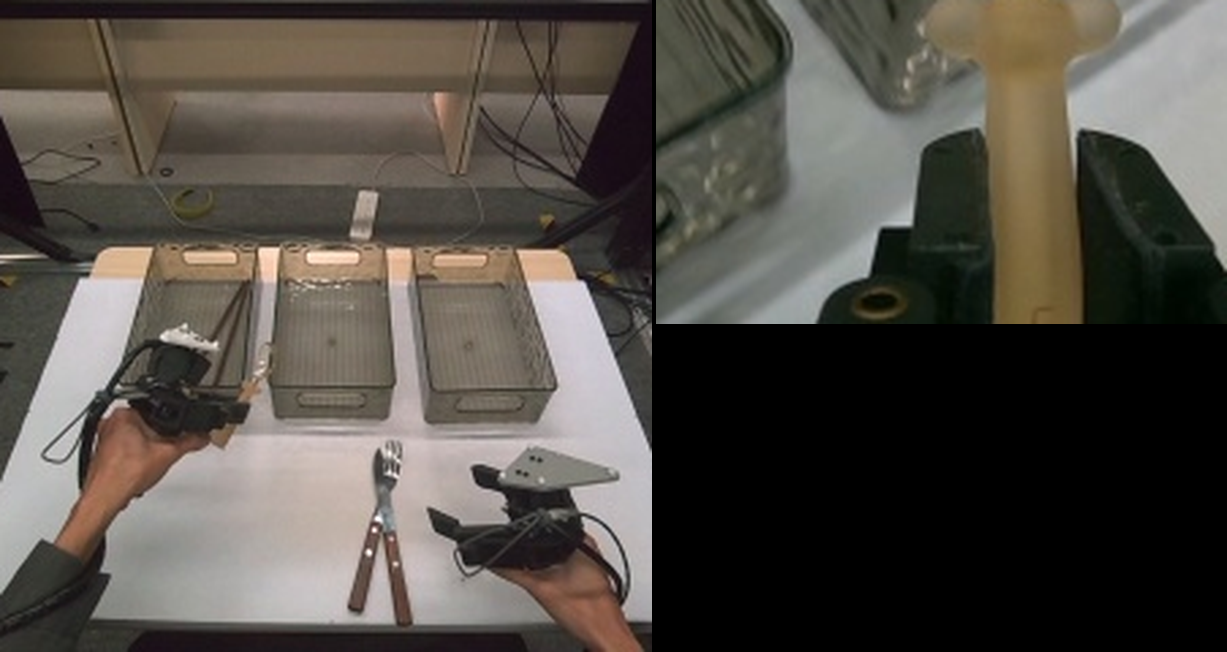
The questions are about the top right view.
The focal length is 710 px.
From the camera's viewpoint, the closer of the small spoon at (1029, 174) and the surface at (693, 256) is the small spoon at (1029, 174).
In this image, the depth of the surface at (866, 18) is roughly 19 cm.
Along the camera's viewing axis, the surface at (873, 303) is 7 cm out.
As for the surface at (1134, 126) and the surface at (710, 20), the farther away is the surface at (1134, 126).
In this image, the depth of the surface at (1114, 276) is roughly 8 cm.
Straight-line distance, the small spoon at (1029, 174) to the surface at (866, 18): 11 cm.
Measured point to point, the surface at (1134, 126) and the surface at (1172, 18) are 5 cm apart.
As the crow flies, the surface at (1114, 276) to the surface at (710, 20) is 14 cm.
